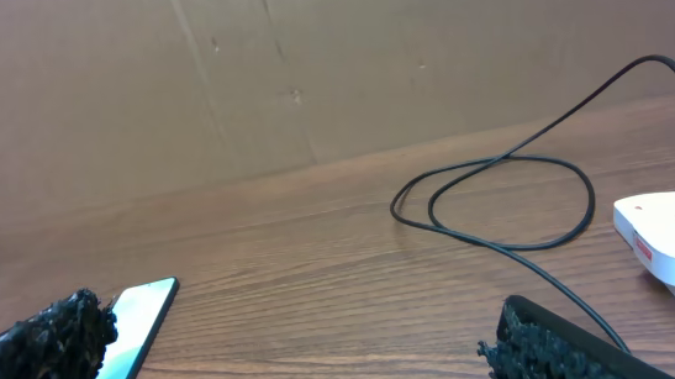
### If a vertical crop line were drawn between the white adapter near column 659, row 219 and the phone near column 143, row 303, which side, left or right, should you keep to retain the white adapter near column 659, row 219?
Right

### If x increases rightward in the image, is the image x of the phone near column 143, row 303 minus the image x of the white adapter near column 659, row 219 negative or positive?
Negative

